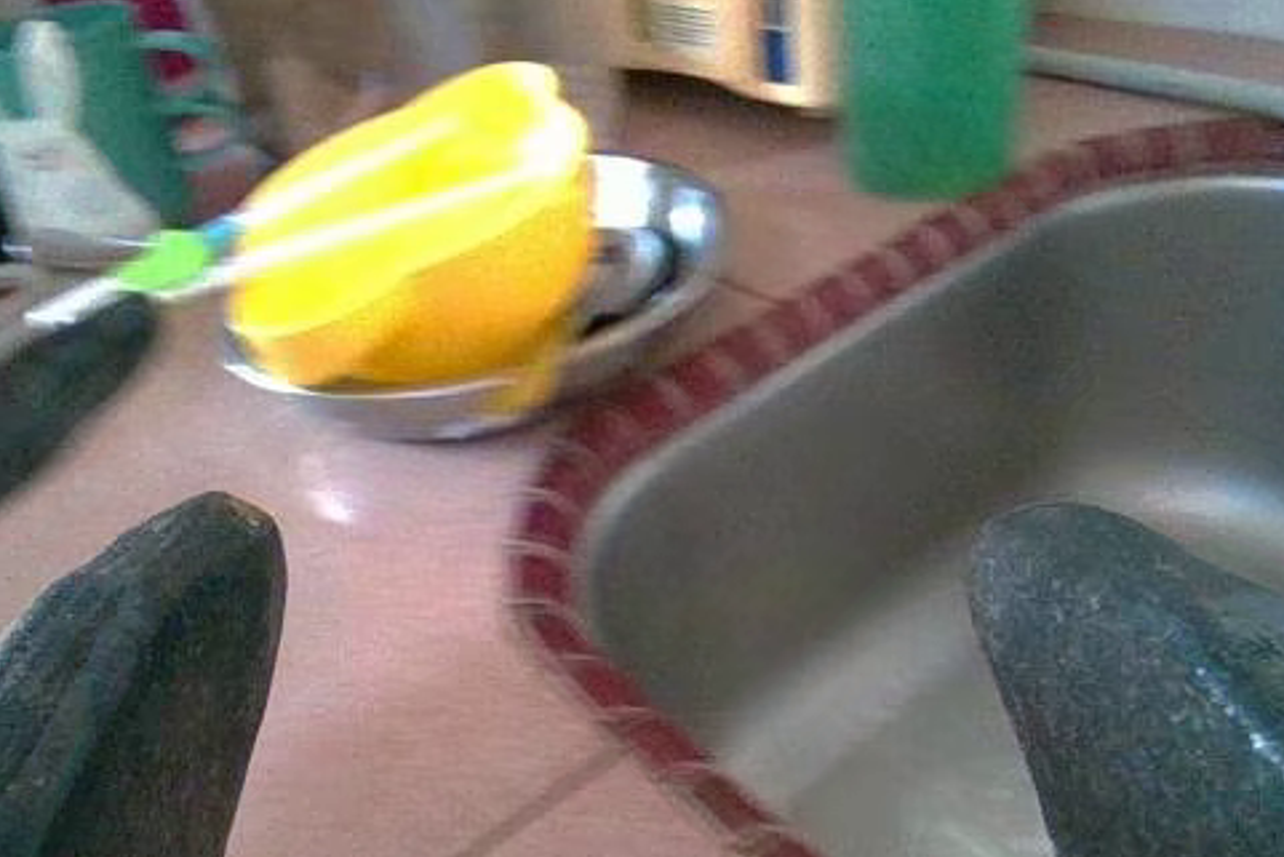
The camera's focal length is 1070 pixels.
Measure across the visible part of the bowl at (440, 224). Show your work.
True size ≈ 10.3 cm
Endpoints: (249, 224), (591, 224)
Size in pixels = 591 − 249 = 342 px
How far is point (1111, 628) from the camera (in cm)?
7.7
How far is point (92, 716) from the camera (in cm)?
6.4
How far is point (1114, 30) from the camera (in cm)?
45.8
